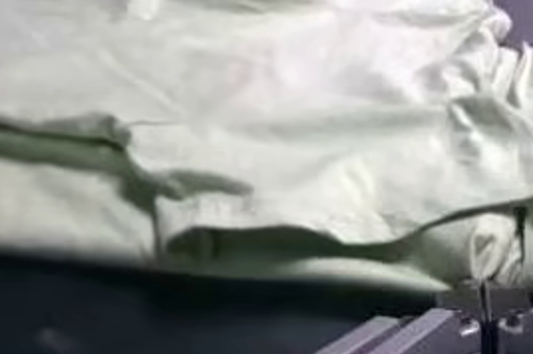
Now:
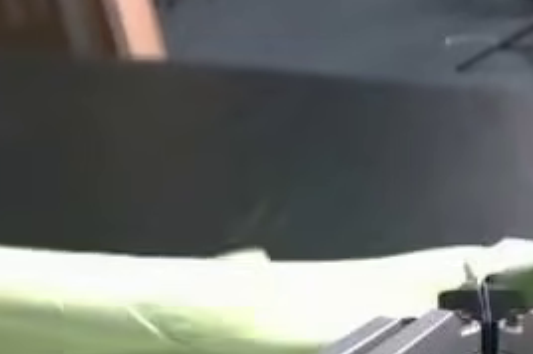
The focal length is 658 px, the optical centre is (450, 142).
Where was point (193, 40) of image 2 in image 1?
out of view
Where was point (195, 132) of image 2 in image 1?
out of view
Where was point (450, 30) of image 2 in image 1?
out of view
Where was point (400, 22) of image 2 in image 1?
out of view
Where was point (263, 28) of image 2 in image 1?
out of view
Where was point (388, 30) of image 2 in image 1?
out of view
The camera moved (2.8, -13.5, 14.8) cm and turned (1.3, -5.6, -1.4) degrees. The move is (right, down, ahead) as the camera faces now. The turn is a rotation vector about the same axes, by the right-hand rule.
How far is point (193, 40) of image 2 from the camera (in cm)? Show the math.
Same point in image 1: out of view, so can't triangulate
Depth by eye: about 269.5 cm
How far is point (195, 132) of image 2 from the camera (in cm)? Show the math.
Same point in image 1: out of view, so can't triangulate
Depth by eye: about 44.2 cm
